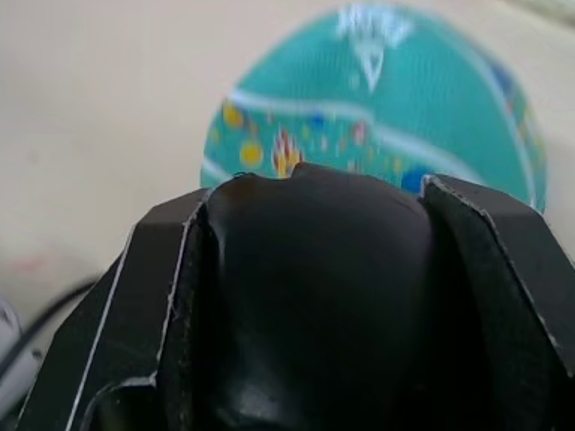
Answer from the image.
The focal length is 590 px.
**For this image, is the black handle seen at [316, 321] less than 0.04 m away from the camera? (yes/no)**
No

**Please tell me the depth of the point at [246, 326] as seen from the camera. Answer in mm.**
Depth: 71 mm.

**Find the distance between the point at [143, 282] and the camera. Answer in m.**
I'd say 0.066 m.

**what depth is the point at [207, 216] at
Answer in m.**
Depth: 0.082 m.

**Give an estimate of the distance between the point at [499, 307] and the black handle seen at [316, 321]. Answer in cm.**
About 2.1 cm, straight-line.

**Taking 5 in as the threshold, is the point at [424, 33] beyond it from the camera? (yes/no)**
Yes

